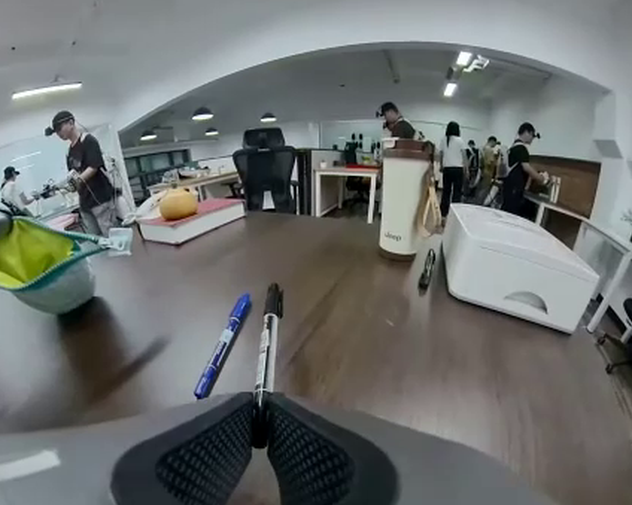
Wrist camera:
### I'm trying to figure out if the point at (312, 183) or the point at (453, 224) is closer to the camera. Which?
the point at (453, 224)

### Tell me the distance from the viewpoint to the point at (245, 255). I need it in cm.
about 39.4 cm

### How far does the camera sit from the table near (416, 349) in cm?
about 20.6 cm

